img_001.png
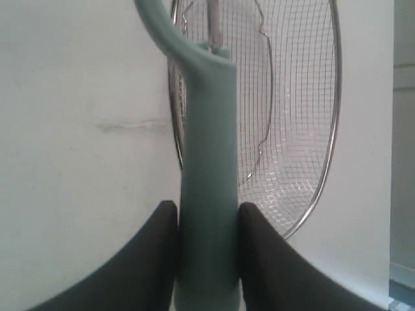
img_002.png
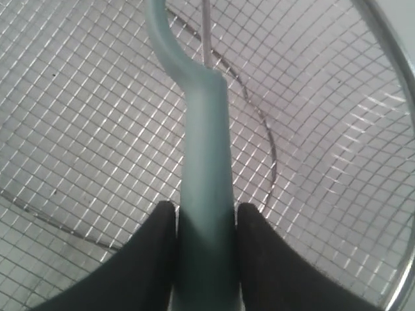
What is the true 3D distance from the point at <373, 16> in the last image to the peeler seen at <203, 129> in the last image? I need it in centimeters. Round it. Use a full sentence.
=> Measured in 3D, the distance from the point at <373, 16> in the last image to the peeler seen at <203, 129> in the last image is 9 cm.
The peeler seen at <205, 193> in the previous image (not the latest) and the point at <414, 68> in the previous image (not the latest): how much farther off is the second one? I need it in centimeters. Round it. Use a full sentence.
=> The camera's distance to the point at <414, 68> in the previous image (not the latest) is greater than its distance to the peeler seen at <205, 193> in the previous image (not the latest) by 82 cm.
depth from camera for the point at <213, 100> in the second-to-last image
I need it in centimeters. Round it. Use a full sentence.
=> The point at <213, 100> in the second-to-last image sits 11 cm from the camera.
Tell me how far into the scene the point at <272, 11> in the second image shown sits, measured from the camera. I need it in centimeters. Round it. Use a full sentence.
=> Relative to the camera, the point at <272, 11> in the second image shown sits at a depth of 18 cm.
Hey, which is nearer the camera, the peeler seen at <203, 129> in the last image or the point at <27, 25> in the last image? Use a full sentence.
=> In the depth comparison of the peeler seen at <203, 129> in the last image and the point at <27, 25> in the last image, the closer one is the peeler seen at <203, 129> in the last image.
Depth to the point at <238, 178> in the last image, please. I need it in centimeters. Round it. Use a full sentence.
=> The depth of the point at <238, 178> in the last image is 19 cm.
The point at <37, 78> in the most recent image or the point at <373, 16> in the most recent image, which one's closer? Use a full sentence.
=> Between the point at <373, 16> in the most recent image and the point at <37, 78> in the most recent image, the one that comes first in depth is the point at <373, 16> in the most recent image.
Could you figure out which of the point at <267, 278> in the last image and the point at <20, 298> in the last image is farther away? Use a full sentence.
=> Seen from the camera, of the point at <267, 278> in the last image and the point at <20, 298> in the last image the further one is the point at <20, 298> in the last image.
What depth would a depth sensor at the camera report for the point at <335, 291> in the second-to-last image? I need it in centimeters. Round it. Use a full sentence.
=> From where the picture was taken, the point at <335, 291> in the second-to-last image is about 7 cm away.
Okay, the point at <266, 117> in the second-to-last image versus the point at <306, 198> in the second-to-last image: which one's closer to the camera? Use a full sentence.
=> Between the point at <266, 117> in the second-to-last image and the point at <306, 198> in the second-to-last image, the one that comes first in depth is the point at <266, 117> in the second-to-last image.
